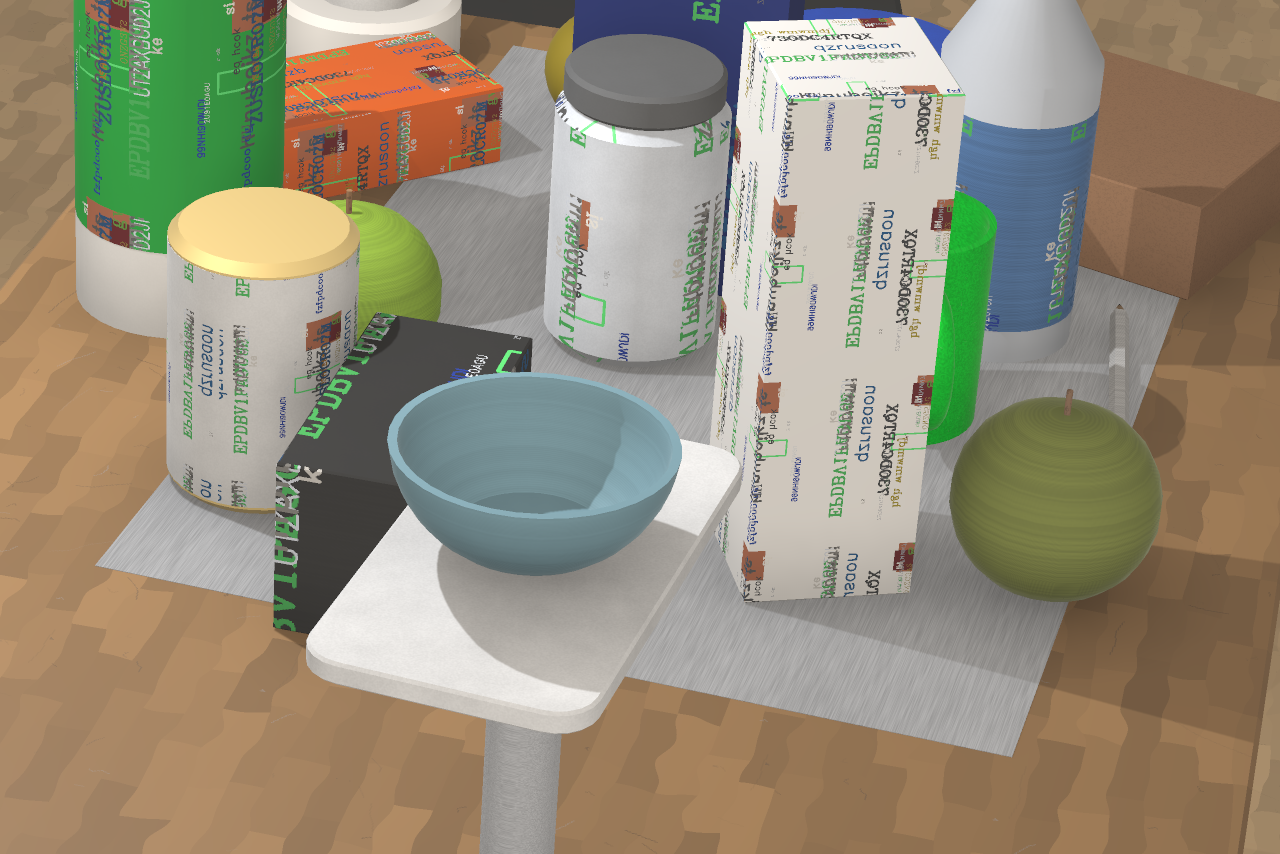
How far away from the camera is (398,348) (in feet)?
4.92

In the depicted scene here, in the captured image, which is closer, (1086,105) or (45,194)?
(1086,105)

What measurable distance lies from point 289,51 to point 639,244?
1.093 feet

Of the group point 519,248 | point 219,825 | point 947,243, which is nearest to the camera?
point 219,825

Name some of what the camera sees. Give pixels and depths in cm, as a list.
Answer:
- box [833,302]: 143.2 cm
- bowl [533,469]: 125.3 cm

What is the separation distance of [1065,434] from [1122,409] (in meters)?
0.16

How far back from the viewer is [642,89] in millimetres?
1594

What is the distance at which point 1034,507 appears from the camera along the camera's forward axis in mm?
1461

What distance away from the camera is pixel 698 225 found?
162.1cm

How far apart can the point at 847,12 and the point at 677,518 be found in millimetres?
670

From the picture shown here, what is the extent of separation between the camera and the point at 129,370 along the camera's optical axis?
1.62 meters

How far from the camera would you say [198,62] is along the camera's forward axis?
1.59 metres

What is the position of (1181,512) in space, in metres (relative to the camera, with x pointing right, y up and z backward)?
(0.218, -0.034, -1.572)

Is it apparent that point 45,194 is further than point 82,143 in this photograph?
Yes

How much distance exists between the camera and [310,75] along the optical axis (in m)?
1.79

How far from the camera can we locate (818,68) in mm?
1411

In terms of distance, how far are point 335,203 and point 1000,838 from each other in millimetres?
421

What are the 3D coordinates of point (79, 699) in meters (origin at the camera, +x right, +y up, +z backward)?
(-0.202, -0.098, -1.406)
